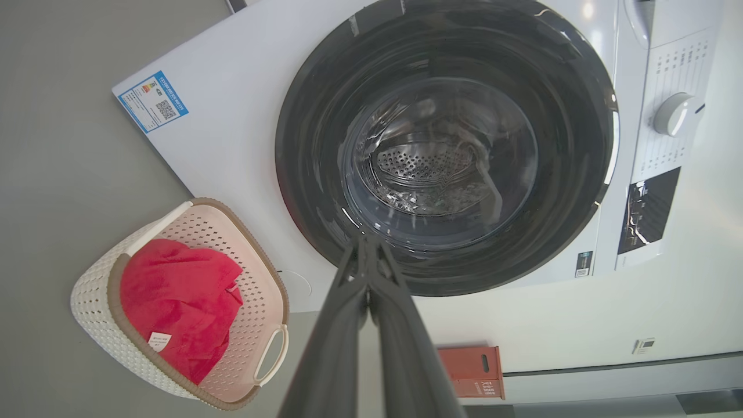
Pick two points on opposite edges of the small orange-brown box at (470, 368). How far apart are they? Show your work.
True span ~ 26.7 cm
Edges: (469, 346), (472, 397)
Span in pixels = sqrt((472 - 469)**2 + (397 - 346)**2) = 51 px
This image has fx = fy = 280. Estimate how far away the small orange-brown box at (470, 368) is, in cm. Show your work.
Depth = focal length * true span / span in pixels = 280 * 26.7 / 51 = 146.6 cm
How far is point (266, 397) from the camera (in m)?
0.625
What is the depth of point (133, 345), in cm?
29.7
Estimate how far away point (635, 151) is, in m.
0.400
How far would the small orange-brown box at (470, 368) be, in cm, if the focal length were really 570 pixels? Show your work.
Depth = focal length * true span / span in pixels = 570 * 26.7 / 51 = 298.4 cm
